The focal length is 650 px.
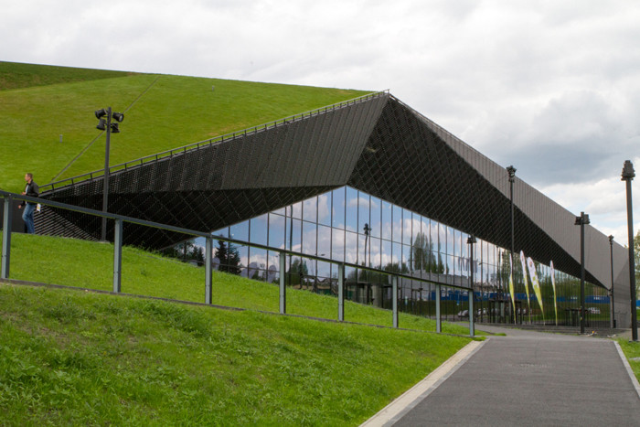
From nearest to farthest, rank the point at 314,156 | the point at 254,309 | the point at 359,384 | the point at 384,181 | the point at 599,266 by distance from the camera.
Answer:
the point at 359,384
the point at 254,309
the point at 314,156
the point at 384,181
the point at 599,266

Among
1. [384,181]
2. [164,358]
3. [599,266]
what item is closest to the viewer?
[164,358]

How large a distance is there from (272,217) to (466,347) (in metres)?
16.1

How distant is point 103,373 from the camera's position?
20.2 feet

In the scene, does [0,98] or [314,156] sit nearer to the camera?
[314,156]

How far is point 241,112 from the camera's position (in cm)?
3959

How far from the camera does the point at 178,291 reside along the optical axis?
10875 millimetres

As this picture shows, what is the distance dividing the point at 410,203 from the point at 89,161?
72.1 feet

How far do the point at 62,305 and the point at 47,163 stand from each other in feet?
79.8

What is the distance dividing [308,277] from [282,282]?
131 inches

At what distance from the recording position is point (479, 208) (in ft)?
167

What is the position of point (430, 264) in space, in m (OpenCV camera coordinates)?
(7.97, 3.70, 46.88)

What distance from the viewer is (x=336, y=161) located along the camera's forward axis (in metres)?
34.8

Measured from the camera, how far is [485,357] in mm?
14289

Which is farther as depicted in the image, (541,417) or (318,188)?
(318,188)

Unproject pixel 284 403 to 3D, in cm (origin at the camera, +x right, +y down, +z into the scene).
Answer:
(-40, 214, 730)

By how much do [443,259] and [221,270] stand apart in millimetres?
38291

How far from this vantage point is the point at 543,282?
6353cm

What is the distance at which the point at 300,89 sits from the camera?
5125 cm

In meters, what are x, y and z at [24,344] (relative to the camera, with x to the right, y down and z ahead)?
(-2.74, 1.21, 6.02)

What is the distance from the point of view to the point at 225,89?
1874 inches

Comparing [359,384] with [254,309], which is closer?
[359,384]

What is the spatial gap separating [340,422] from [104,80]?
4695 cm
